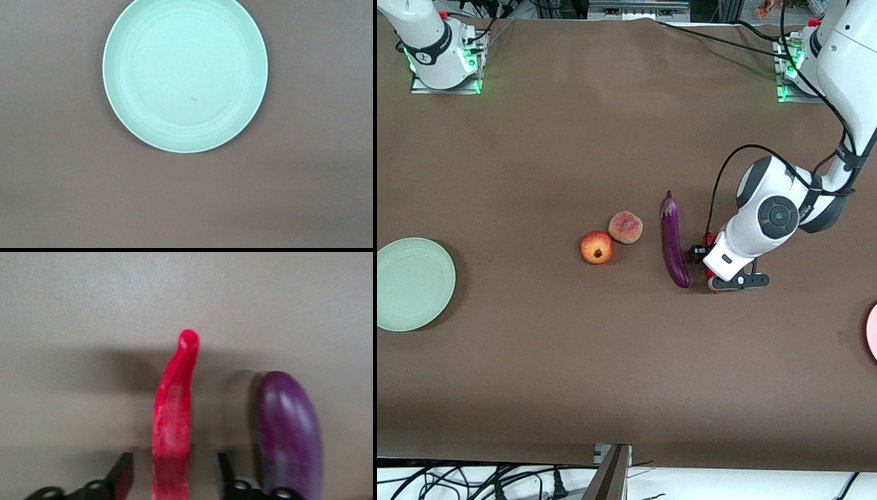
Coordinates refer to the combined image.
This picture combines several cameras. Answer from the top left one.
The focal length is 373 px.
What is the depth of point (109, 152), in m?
0.56
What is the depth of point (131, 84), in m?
0.53
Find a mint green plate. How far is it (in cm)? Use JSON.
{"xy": [186, 67], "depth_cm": 52.4}
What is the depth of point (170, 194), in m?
0.58
